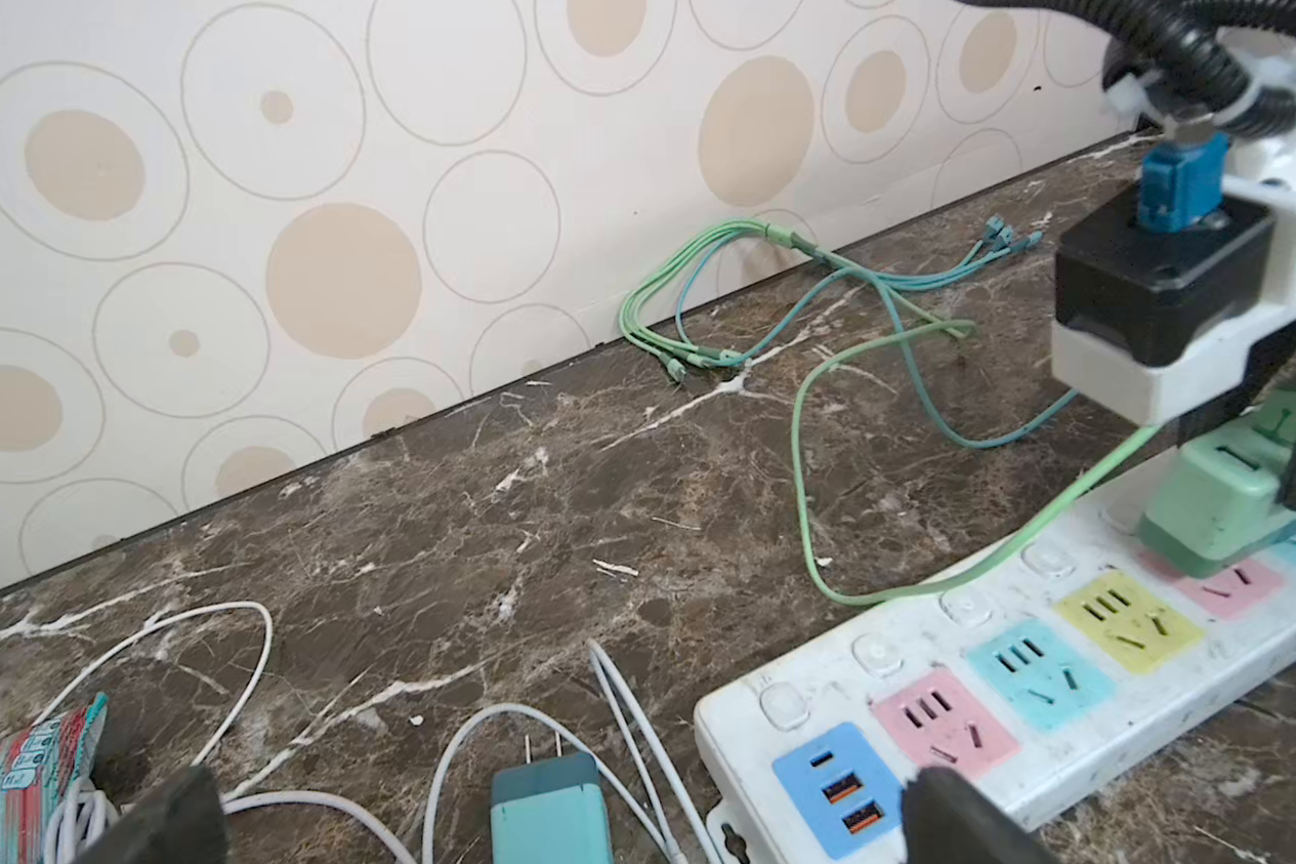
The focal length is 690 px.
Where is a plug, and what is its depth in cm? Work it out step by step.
Location: (548, 812)
Endpoints: (492, 852), (608, 833)
Apparent size = sqrt((608 - 492)**2 + (852 - 833)**2) = 118 px
Actual size ~ 4.2 cm
Distance from the camera = focal length * actual size / apparent size = 690 * 4.2 / 118 = 24.6 cm
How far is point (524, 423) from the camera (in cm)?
47.4
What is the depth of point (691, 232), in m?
0.56
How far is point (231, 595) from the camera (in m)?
0.40
